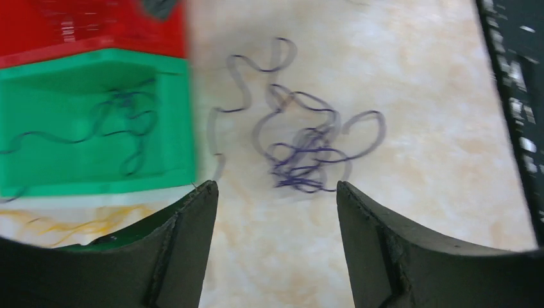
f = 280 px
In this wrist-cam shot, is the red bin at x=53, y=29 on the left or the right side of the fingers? Left.
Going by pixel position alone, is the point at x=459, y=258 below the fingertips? Yes.
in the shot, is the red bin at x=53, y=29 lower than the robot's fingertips No.
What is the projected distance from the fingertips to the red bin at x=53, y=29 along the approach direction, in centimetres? ~22.4 cm.
